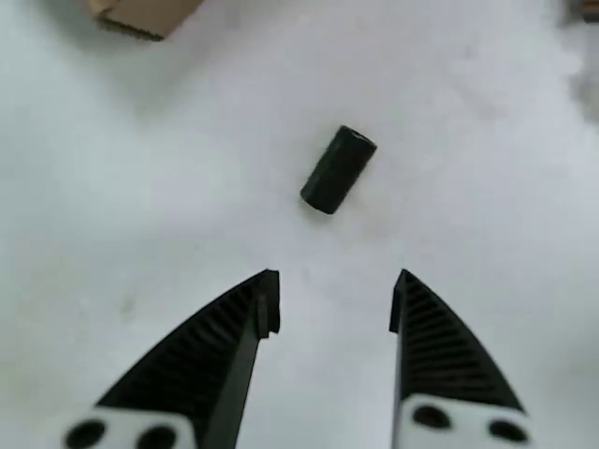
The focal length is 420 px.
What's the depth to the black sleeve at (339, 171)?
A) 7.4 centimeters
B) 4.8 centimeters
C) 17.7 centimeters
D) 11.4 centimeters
C) 17.7 centimeters
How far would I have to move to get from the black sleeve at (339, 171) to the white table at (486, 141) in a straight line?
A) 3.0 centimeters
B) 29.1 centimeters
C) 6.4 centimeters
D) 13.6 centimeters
C) 6.4 centimeters
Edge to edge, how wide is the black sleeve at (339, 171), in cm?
1.8 centimeters.
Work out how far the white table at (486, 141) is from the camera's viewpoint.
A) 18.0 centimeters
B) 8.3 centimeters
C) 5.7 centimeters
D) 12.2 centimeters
A) 18.0 centimeters
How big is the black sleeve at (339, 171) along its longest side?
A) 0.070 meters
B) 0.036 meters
B) 0.036 meters
